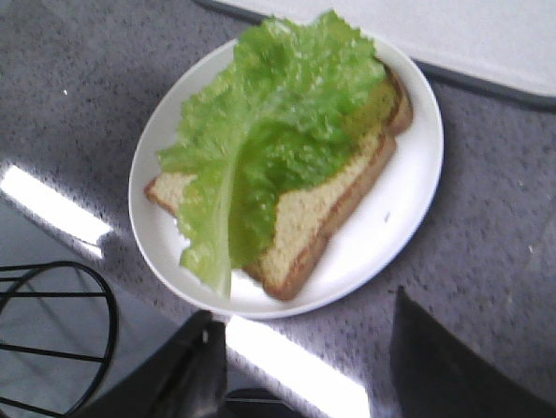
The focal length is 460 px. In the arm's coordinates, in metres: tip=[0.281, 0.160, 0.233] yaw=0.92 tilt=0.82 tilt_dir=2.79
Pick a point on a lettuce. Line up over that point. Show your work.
Lettuce: at (265, 133)
Where the gripper would land: (383, 376)
Offset right in the image ≈ -0.043 m
Offset up in the image ≈ 0.116 m
Image right, in the arm's axes = (cos(yaw), sin(yaw)) = (cos(0.92), sin(0.92)) = (0.606, 0.796)
Image up, in the arm's axes = (-sin(yaw), cos(yaw)) = (-0.796, 0.606)
Move = offset right * image right + offset up * image up = -0.043 * (0.606, 0.796) + 0.116 * (-0.796, 0.606) = (-0.118, 0.036) m
New position = tip + move = (0.281, 0.160) + (-0.118, 0.036) = (0.163, 0.196) m
Length of the move = sqrt((-0.118)^2 + 0.036^2) = 0.123 m
Lined up to begin with (within 0.02 m)? 0.123 >= 0.02, so no
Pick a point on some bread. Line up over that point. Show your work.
Bread: at (311, 215)
Where the gripper would land: (383, 376)
Offset right in the image ≈ -0.026 m
Offset up in the image ≈ 0.076 m
Image right, in the arm's axes = (cos(yaw), sin(yaw)) = (cos(0.92), sin(0.92)) = (0.606, 0.796)
Image up, in the arm's axes = (-sin(yaw), cos(yaw)) = (-0.796, 0.606)
Move = offset right * image right + offset up * image up = -0.026 * (0.606, 0.796) + 0.076 * (-0.796, 0.606) = (-0.076, 0.025) m
New position = tip + move = (0.281, 0.160) + (-0.076, 0.025) = (0.205, 0.185) m
Length of the move = sqrt((-0.076)^2 + 0.025^2) = 0.080 m
Lined up to begin with (within 0.02 m)? 0.080 >= 0.02, so no
